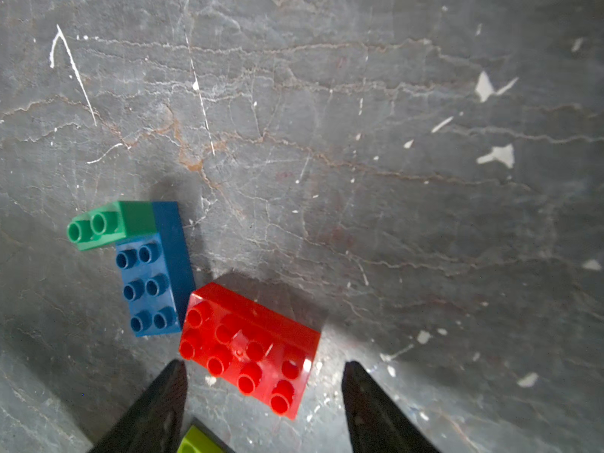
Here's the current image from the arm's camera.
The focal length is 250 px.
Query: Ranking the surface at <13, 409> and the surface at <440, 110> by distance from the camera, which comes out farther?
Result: the surface at <13, 409>
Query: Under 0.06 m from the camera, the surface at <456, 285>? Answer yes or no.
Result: no
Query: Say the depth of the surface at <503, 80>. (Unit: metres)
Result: 0.100 m
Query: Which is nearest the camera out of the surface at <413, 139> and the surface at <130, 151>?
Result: the surface at <413, 139>
